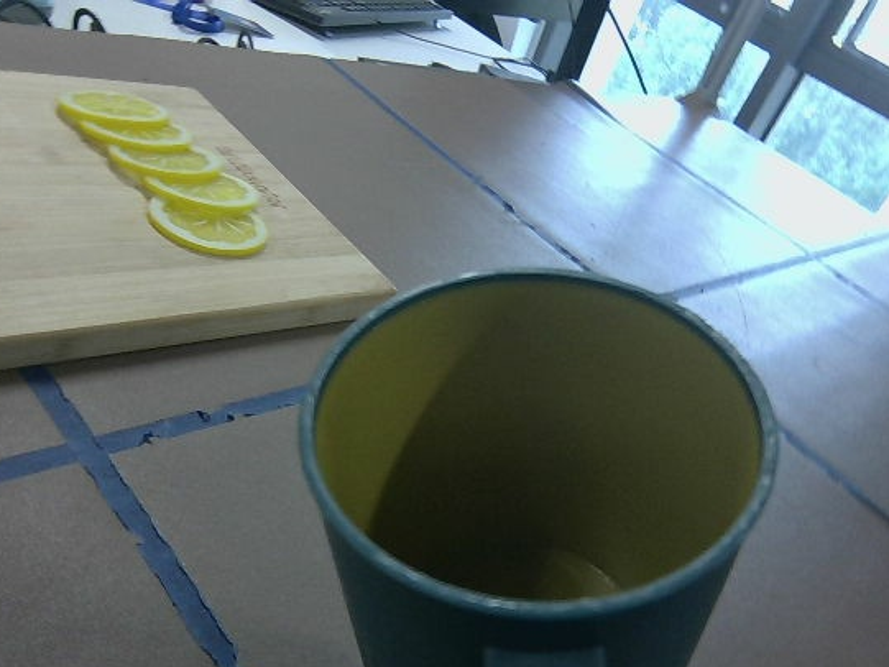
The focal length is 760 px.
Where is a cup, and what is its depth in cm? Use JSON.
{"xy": [498, 607], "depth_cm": 10.5}
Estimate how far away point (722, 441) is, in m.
0.146
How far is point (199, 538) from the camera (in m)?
0.269
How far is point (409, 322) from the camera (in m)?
0.154
